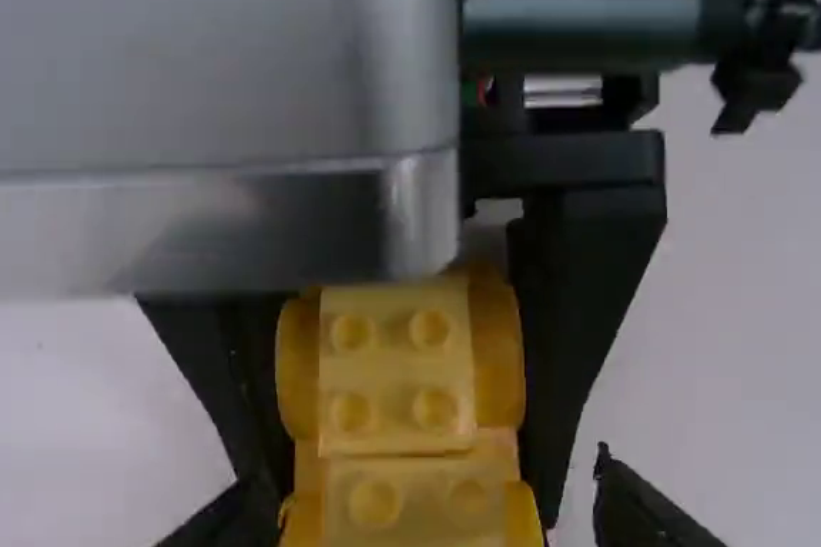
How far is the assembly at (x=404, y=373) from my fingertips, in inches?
0.9 inches
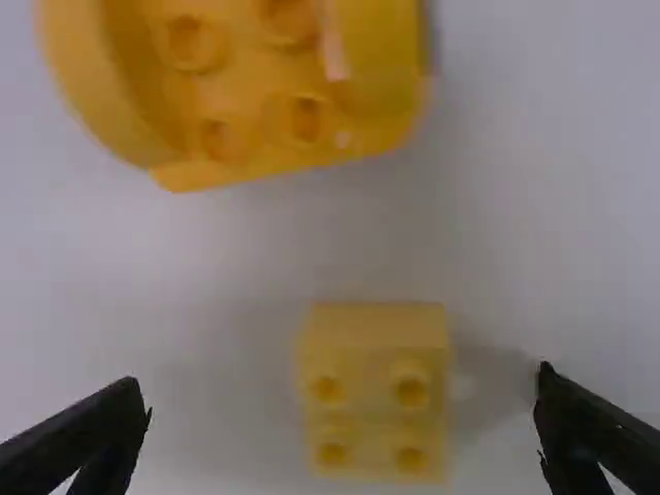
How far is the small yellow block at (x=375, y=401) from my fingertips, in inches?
0.5 inches
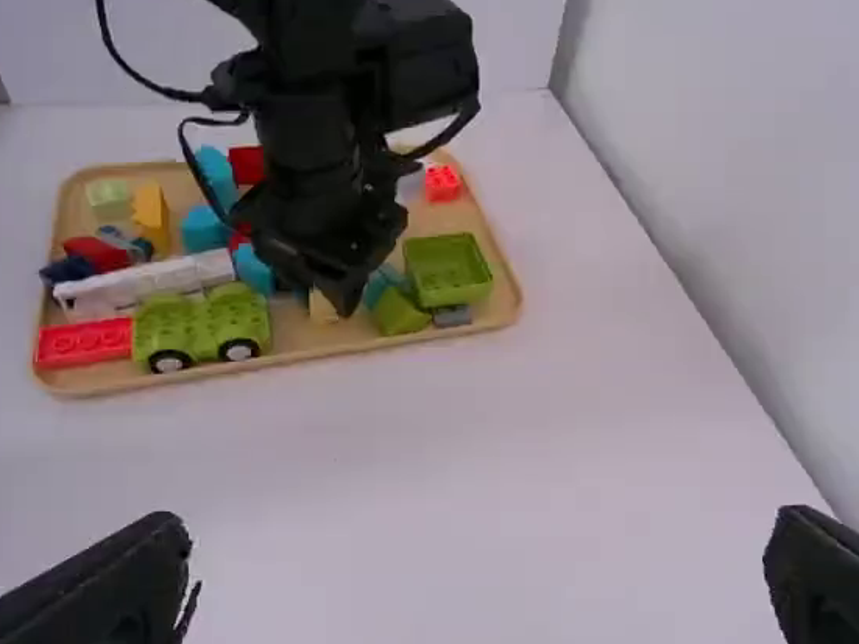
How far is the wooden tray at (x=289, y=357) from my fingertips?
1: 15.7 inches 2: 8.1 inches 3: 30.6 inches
1: 15.7 inches
